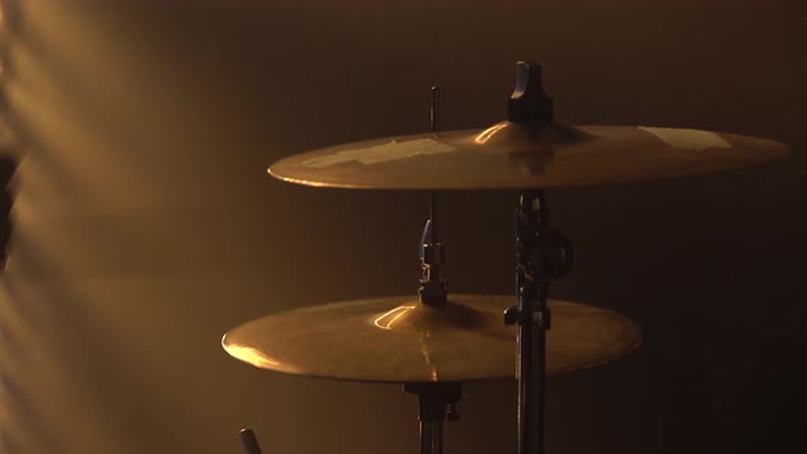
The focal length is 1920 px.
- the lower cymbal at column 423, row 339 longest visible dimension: 0.35 m.
